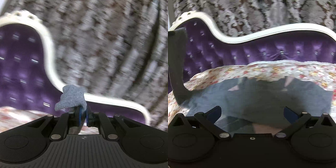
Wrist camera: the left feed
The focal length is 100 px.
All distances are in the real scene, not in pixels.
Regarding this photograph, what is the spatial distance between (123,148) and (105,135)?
0.017 m

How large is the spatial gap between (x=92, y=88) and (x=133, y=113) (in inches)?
12.46

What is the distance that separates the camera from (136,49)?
0.430 metres

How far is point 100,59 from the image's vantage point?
1.671 ft

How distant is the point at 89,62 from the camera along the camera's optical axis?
20.37 inches

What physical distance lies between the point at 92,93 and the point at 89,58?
202 millimetres

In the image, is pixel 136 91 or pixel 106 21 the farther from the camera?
pixel 136 91

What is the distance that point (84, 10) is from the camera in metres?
0.409

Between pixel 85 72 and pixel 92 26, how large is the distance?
0.262m

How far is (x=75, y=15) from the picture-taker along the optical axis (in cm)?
43.4

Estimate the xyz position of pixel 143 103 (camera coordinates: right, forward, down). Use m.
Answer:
(0.414, 0.565, 0.130)

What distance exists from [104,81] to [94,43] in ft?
0.717

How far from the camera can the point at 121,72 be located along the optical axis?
0.482 meters

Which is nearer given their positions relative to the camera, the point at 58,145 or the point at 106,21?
the point at 58,145

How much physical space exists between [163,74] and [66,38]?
62.8 centimetres

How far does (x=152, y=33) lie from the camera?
373mm

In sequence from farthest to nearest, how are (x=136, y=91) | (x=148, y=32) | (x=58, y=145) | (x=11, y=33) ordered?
(x=136, y=91)
(x=148, y=32)
(x=11, y=33)
(x=58, y=145)

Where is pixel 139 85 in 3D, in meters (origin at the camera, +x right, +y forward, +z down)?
(0.334, 0.509, 0.009)

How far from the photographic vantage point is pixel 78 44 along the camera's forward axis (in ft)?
1.487

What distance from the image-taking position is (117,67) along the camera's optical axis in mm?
485

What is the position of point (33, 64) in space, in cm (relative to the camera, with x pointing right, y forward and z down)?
(-25.7, 44.0, -10.0)

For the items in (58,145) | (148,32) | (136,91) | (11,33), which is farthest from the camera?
(136,91)

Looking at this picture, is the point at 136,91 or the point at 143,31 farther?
the point at 136,91
